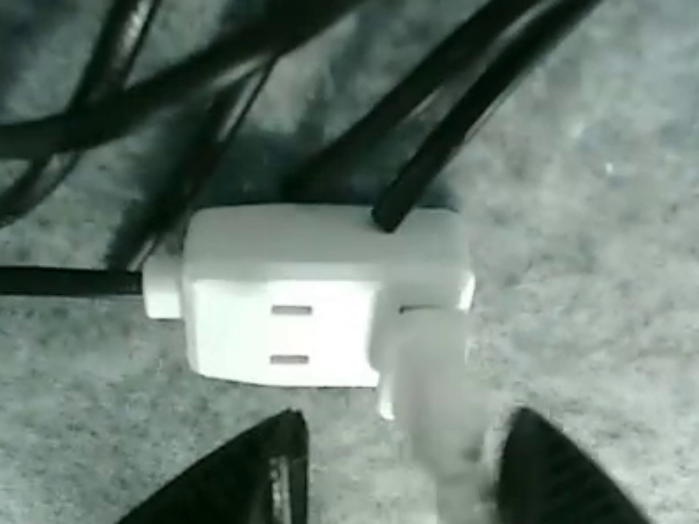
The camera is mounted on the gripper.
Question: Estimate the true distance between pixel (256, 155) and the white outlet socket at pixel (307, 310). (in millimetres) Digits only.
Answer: 28

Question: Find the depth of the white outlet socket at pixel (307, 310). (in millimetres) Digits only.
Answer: 135

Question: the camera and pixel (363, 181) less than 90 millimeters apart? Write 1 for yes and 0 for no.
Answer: 0

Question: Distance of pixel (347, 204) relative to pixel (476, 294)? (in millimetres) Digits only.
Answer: 33

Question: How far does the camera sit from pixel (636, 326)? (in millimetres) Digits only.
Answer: 158

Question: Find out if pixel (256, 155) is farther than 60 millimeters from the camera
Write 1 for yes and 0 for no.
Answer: 1

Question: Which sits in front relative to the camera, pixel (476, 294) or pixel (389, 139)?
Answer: pixel (389, 139)

